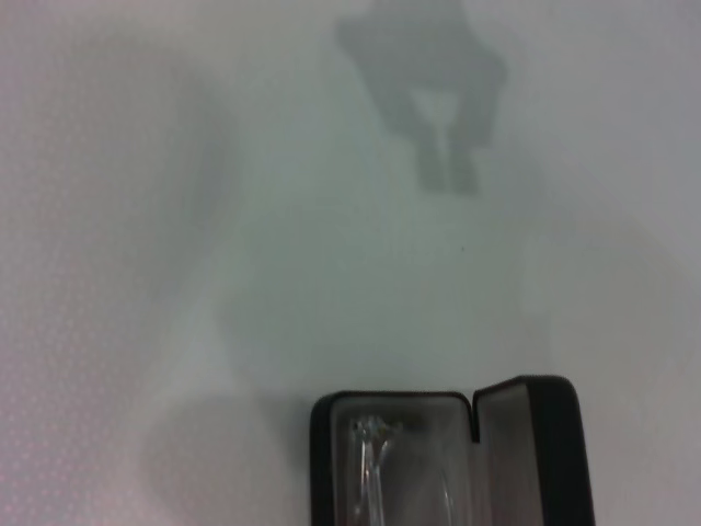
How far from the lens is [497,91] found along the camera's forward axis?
352 mm

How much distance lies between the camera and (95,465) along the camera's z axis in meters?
0.21

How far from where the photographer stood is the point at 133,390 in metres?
0.22

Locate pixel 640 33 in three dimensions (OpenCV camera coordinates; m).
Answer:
(0.186, -0.153, 0.442)

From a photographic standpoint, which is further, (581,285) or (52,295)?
(581,285)

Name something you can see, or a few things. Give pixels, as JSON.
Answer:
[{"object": "clear glasses", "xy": [377, 461]}, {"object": "open black glasses case", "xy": [531, 437]}]

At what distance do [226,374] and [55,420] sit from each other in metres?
0.06

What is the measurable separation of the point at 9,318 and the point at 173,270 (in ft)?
0.18

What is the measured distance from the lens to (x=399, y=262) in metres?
0.29

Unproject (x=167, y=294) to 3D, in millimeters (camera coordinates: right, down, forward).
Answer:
(-67, 10, 235)

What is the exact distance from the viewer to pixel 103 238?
0.23m

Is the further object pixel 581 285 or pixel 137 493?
pixel 581 285

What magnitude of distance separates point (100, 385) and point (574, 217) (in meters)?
0.25

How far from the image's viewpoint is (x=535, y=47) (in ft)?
1.25

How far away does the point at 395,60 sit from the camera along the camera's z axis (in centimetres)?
31.9

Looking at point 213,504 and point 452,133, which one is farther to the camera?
point 452,133

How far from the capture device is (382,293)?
28.1cm

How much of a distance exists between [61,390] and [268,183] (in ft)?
0.35
